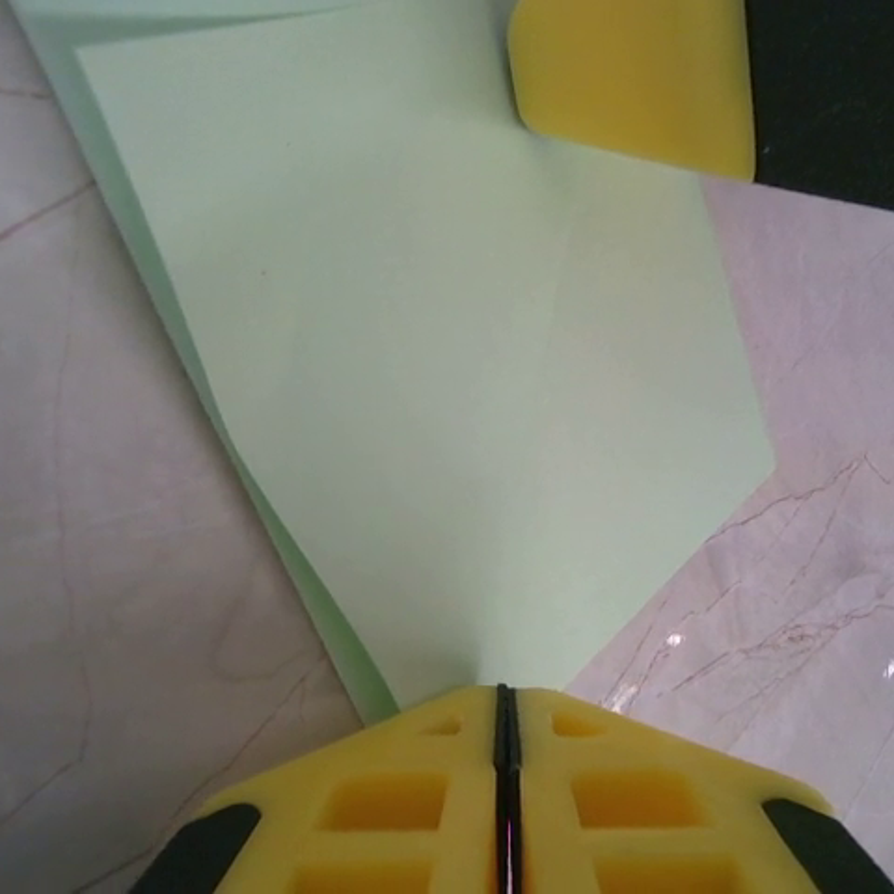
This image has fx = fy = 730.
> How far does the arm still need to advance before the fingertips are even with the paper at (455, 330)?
2.3 centimetres.
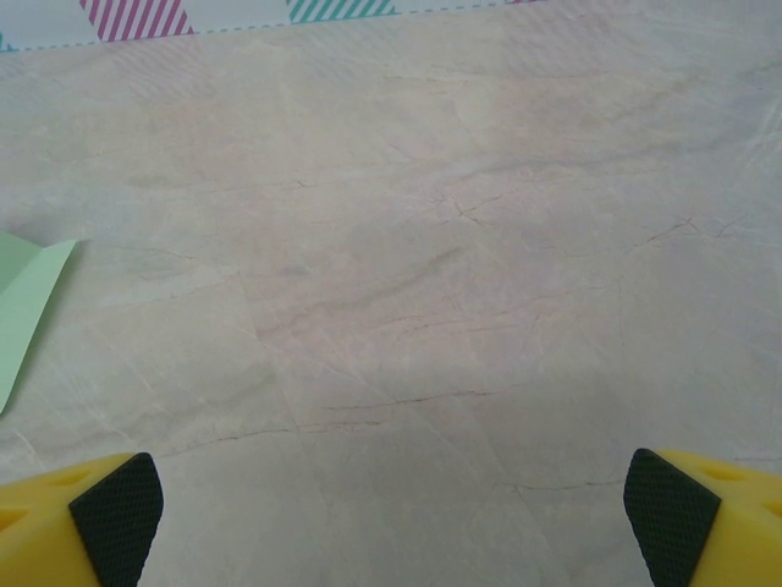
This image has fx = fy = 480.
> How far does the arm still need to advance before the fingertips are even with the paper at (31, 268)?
15.2 centimetres.
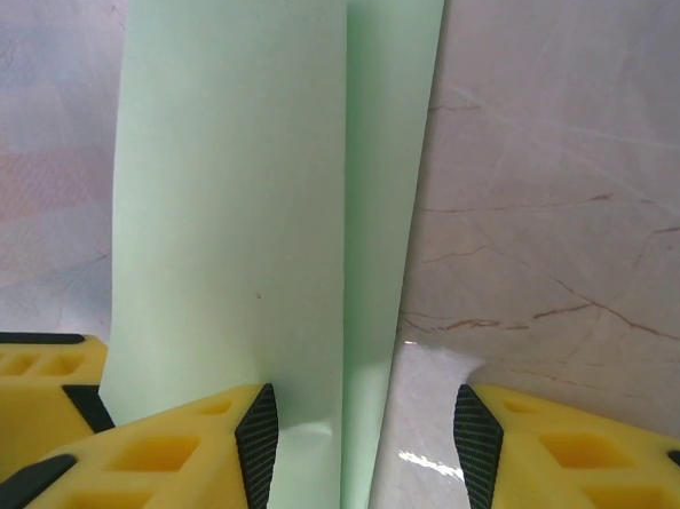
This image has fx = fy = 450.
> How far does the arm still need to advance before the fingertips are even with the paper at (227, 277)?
2.0 centimetres.
